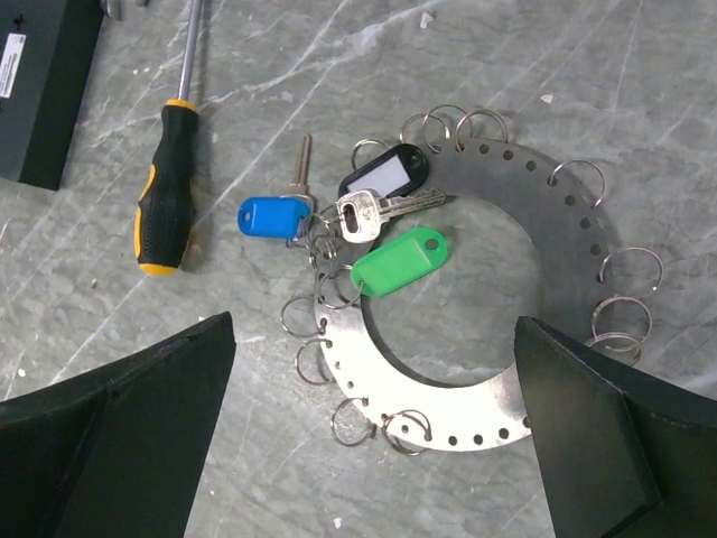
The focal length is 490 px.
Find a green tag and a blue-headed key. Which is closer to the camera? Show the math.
Green tag: pixel (399, 261), depth ~ 22.5 cm
Blue-headed key: pixel (273, 216), depth ~ 25.7 cm
Compare the depths: 22.5 < 25.7
Closer: green tag
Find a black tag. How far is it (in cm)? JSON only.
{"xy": [385, 174], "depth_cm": 23.3}
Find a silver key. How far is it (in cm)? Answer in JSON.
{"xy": [363, 213], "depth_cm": 23.5}
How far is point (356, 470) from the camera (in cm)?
23.4
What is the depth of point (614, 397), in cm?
8.2
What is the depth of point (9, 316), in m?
0.357
